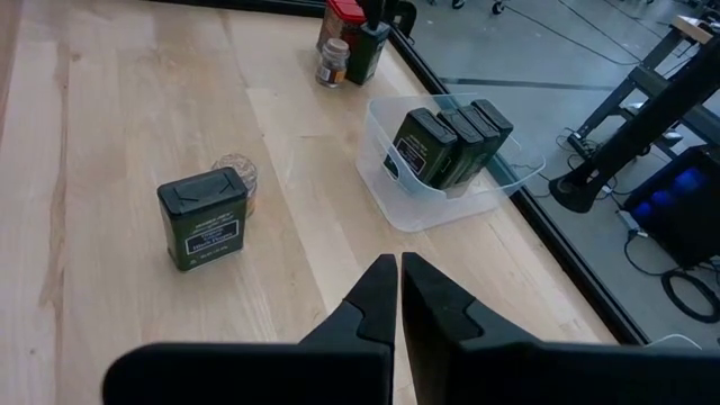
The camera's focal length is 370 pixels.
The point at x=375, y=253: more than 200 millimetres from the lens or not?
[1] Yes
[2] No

1

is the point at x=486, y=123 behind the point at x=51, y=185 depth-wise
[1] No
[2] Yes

2

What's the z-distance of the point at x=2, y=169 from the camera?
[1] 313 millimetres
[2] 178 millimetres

1

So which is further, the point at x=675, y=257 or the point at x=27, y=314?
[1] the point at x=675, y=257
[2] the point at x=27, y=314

1

